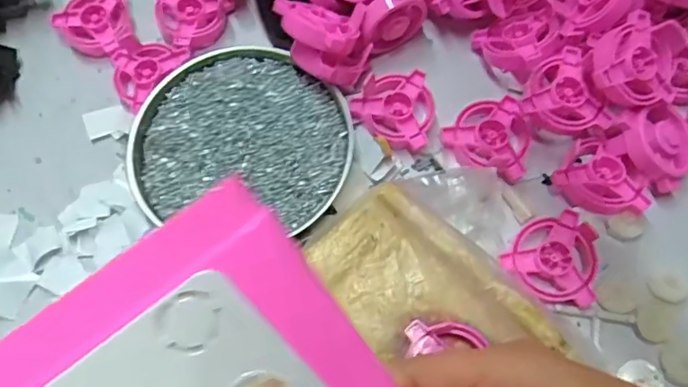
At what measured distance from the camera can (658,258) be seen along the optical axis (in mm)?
336

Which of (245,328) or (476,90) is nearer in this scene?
(245,328)

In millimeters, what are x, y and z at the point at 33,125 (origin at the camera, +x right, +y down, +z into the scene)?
(-215, -47, 389)

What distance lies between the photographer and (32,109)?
39.4cm

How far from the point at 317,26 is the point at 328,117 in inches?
2.20

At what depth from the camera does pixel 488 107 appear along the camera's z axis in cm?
36.0

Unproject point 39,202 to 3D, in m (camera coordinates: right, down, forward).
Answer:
(-0.200, 0.006, 0.369)

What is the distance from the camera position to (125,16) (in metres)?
0.402

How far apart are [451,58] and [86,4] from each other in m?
0.263

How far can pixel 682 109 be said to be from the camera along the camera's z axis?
0.356 m

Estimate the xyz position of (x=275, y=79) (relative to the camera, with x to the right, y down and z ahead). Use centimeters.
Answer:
(-4.5, -7.5, 36.9)

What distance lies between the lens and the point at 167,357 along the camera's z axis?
0.166 m

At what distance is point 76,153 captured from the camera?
0.378m

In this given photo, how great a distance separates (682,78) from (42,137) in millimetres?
426

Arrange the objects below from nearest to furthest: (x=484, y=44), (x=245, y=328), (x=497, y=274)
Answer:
(x=245, y=328) → (x=497, y=274) → (x=484, y=44)

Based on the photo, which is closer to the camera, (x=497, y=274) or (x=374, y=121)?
(x=497, y=274)

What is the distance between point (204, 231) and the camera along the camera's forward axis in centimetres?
17.2

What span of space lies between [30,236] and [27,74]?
124 mm

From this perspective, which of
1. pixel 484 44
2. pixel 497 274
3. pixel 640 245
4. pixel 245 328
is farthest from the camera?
pixel 484 44

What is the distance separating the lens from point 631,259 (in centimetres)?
33.4

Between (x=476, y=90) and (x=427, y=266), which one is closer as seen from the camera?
(x=427, y=266)

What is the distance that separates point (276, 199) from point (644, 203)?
0.721ft

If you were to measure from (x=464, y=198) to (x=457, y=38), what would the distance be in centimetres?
12.5
